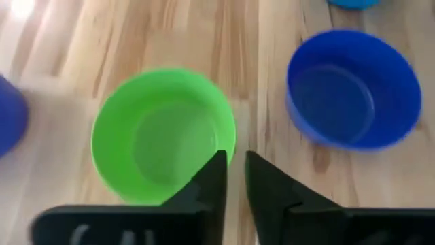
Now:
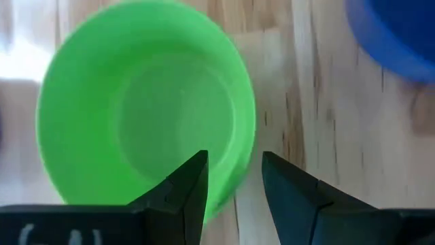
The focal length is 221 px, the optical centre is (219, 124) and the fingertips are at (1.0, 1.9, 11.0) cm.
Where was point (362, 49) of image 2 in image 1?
[292, 121]
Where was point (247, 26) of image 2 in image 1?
[231, 95]
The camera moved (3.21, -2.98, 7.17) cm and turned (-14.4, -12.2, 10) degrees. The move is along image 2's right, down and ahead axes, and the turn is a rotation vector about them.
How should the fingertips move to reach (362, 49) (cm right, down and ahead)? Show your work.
In image 1: (292, 121)
Lens distortion: small, but there's too little parallax to triangulate reliably
Estimated depth ≈ 12.5 cm
Right of the camera = (x − centre x) × depth / focal length = (362 − 219) × 12.5 / 221 = 8.1 cm
Down from the camera = (y − centre y) × depth / focal length = (49 − 124) × 12.5 / 221 = -4.2 cm
From the fingertips = (right, down, depth) − fingertips = (8.1, -4.2, 12.5) − (1.0, 1.9, 11.0) = (7.1, -6.1, 1.5) cm
If I closed now, would that point be between the fingertips? no
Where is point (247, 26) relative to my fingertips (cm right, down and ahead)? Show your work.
In image 1: (231, 95)
Lens distortion: small
Without the rotation = (231, 95) rotated by (14.4, 12.2, -10) degrees = (271, 27)
Parallax in x = 271 − 247 = 24 px
Pixels from centre = 271 − 219 = 52 px
Depth = (focal length × move right − pixels from centre × move ahead) / parallax = (221 × 3.21 − 52 × 7.17) / 24 = (709.41 − 372.84) / 24 = 336.57 / 24 = 14.0 cm
Right of the camera = (x − centre x) × depth / focal length = (247 − 219) × 14.0 / 221 = 1.8 cm
Down from the camera = (y − centre y) × depth / focal length = (26 − 124) × 14.0 / 221 = -6.2 cm
From the fingertips = (right, down, depth) − fingertips = (1.8, -6.2, 14.0) − (1.0, 1.9, 11.0) = (0.8, -8.1, 3.0) cm
If I closed now, would that point be between the fingertips? no
